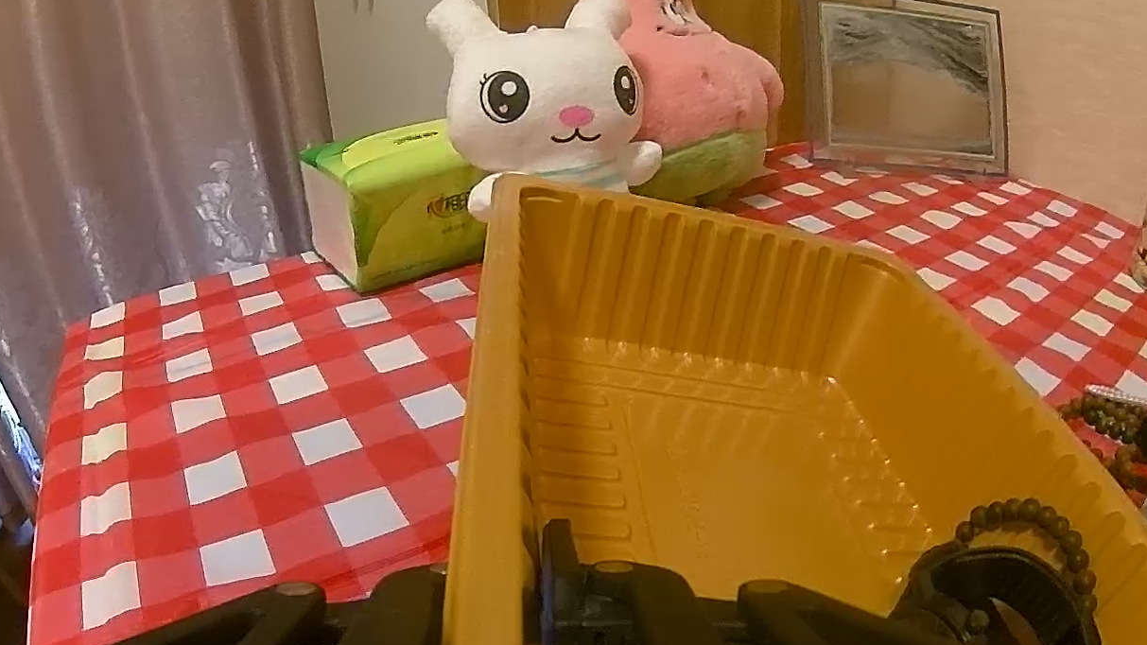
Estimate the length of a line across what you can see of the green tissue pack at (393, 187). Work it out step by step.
Real span ≈ 10.2 cm
Opposite edges: (380, 131), (415, 280)
Apparent span = √((415 - 380)² + (280 - 131)²) = 153 px
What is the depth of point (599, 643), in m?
0.104
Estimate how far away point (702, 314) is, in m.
0.326
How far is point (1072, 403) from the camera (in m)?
0.290
